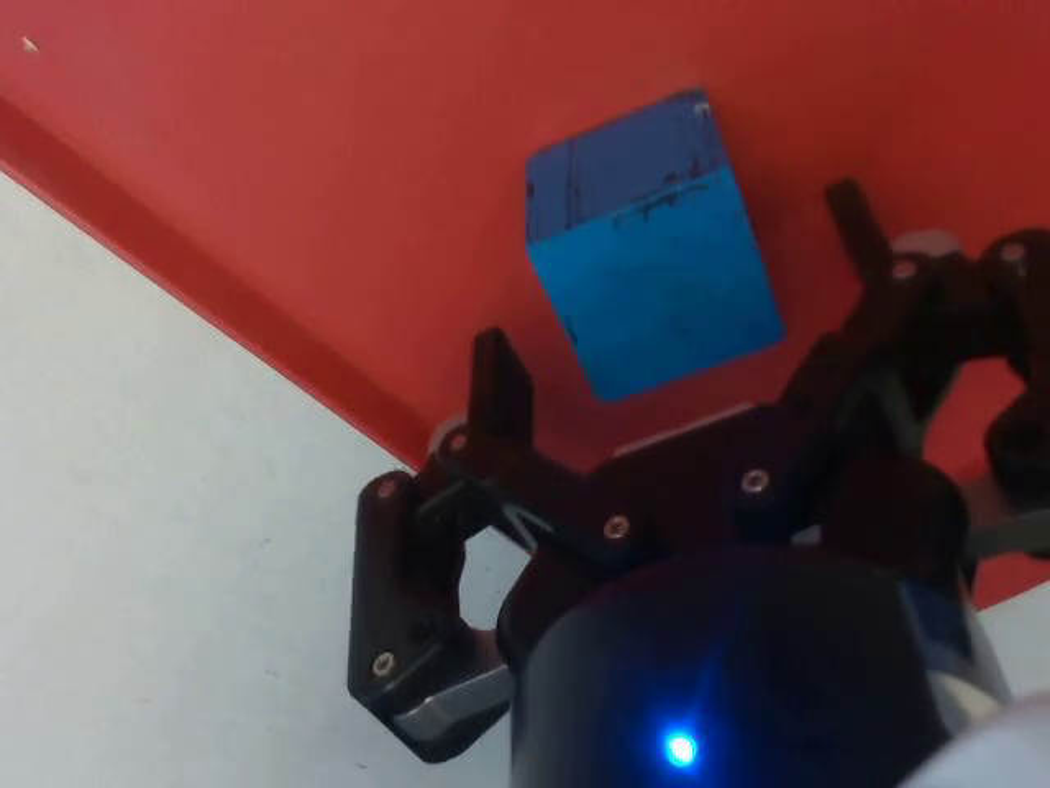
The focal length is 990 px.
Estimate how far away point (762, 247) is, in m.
0.285
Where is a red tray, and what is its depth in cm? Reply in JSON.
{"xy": [307, 164], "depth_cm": 27.1}
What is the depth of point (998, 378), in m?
0.310
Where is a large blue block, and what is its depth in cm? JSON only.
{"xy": [643, 250], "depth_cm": 22.7}
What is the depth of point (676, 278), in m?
0.231
